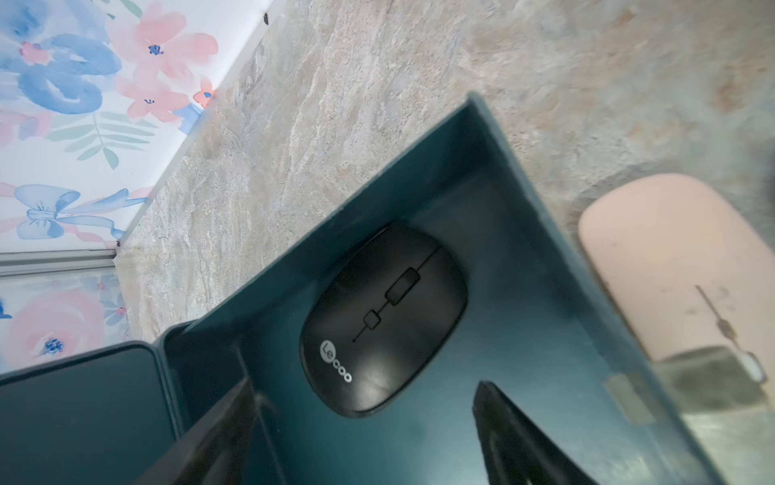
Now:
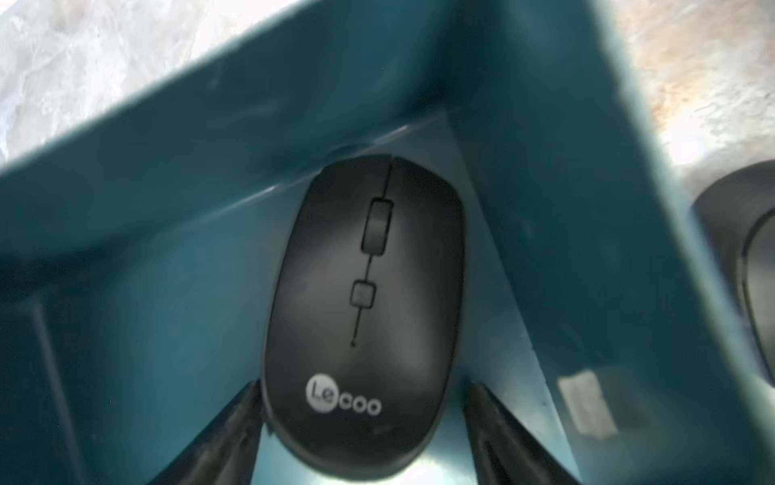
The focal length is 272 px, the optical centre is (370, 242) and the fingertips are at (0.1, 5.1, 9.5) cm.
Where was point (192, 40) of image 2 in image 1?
[288, 141]
